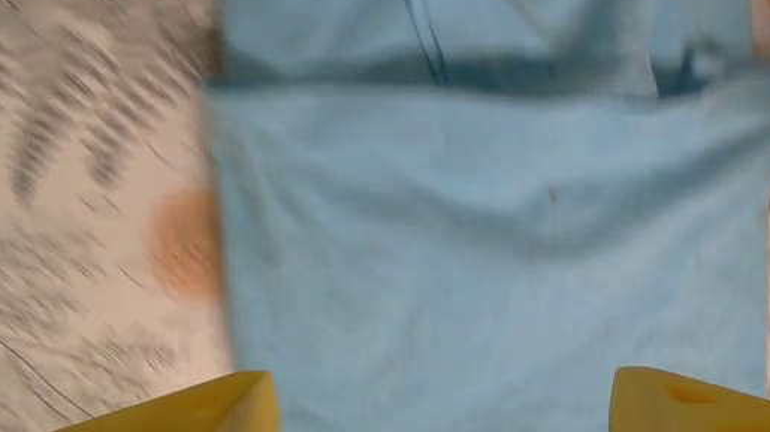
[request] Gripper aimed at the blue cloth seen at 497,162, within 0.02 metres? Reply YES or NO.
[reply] NO
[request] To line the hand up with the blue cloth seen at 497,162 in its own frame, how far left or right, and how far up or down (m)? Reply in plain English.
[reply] The alignment correction needed for the blue cloth seen at 497,162 in the gripper's frame is 0.023 metres to the right and 0.023 metres down.
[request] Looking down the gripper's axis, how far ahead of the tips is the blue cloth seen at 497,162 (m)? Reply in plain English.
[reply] Along where the gripper points, the separation between its tips and the blue cloth seen at 497,162 is 0.144 metres.
